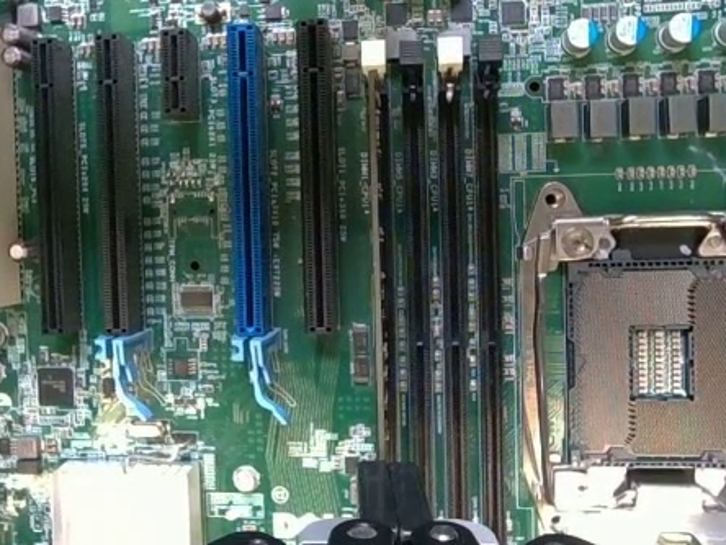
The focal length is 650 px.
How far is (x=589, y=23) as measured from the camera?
0.173m

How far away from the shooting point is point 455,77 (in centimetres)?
17.3

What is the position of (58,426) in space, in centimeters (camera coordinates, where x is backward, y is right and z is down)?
(-20.3, -9.7, 4.9)

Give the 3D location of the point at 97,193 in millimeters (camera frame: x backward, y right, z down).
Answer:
(-196, -83, -24)

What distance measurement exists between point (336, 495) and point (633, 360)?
9.5 centimetres

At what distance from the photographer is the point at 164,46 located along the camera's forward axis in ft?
0.603

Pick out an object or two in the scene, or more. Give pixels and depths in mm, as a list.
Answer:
- CPU socket (664,346): 186 mm

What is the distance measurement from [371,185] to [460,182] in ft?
0.083

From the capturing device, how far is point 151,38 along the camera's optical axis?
0.191 m

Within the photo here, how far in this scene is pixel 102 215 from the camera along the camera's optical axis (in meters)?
0.194

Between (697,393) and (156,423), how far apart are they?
0.523 feet

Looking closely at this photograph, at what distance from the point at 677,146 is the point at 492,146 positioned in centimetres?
5.2

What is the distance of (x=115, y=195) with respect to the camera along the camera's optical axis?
191mm

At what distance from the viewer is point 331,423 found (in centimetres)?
19.6

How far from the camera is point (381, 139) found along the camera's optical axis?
7.32 inches
